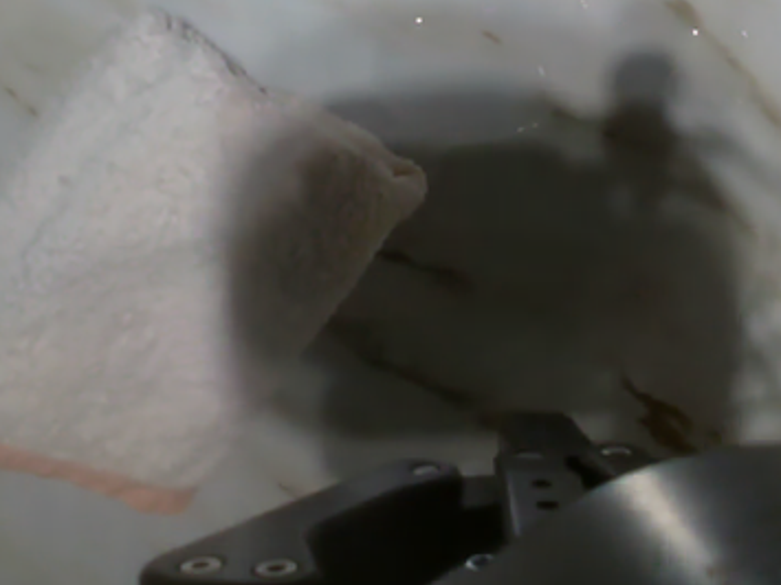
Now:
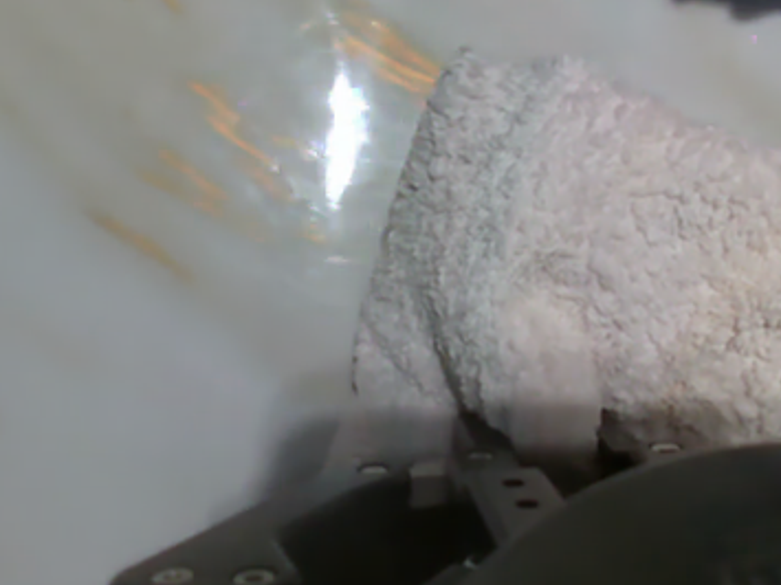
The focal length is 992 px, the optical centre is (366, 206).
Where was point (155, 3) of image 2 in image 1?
out of view
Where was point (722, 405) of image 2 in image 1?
[568, 22]
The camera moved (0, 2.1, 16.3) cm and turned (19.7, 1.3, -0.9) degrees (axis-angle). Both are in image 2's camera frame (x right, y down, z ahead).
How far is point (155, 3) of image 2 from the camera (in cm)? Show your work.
Same point in image 1: out of view, so can't triangulate
Estimated depth ≈ 24.6 cm
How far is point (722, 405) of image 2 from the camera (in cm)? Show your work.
Same point in image 1: (568, 22)
Lens distortion: small
Corrected for the turn = (568, 22) rotated by (-19.7, -1.3, 0.9) degrees = (544, 370)
Parallax in x = 544 - 722 = -178 px
Pixels from centre = 544 - 366 = 178 px
Depth = (focal length × move right - pixels from centre × move ahead) / parallax = (992 × 0 - 178 × 16.3) / (-178) = (0 - 2901.4) / (-178) = -2901.4 / (-178) = 16.3 cm
